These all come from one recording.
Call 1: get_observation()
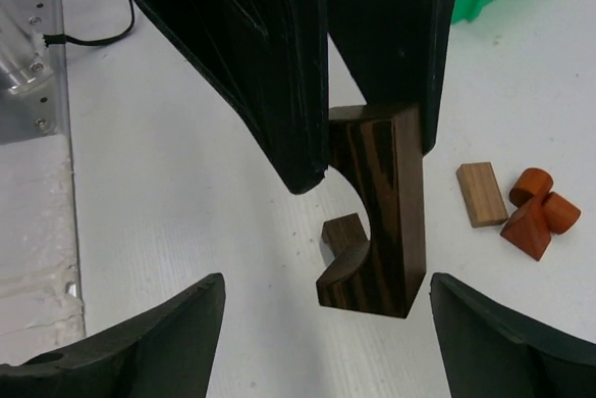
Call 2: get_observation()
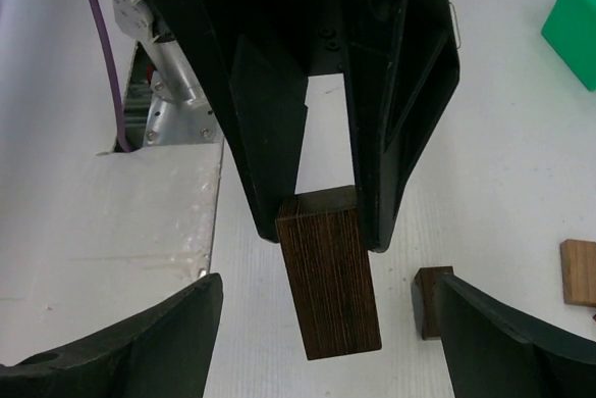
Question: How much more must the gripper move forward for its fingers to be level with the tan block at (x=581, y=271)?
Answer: 114 millimetres.

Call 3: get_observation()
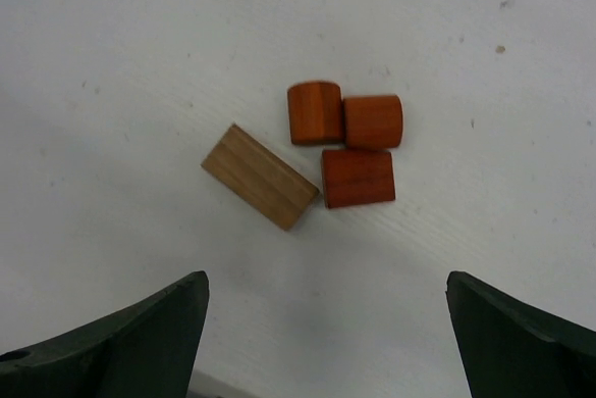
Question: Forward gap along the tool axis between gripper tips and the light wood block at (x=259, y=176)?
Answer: 74 millimetres.

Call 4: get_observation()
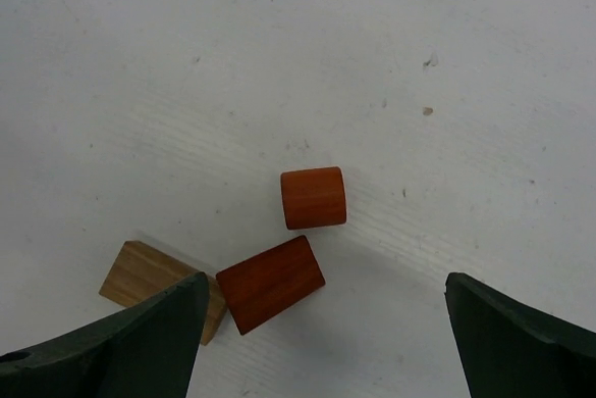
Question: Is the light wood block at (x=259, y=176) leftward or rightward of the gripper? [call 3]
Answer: Left.

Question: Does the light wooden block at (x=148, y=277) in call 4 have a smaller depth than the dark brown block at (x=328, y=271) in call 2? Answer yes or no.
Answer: No.

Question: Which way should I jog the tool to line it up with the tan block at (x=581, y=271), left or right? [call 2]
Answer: Right.

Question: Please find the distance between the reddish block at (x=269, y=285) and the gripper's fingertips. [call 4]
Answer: 51 millimetres.

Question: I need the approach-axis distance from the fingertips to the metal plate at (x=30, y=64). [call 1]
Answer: 264 millimetres.

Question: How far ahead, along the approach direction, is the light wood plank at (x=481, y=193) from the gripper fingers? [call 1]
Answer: 170 millimetres.

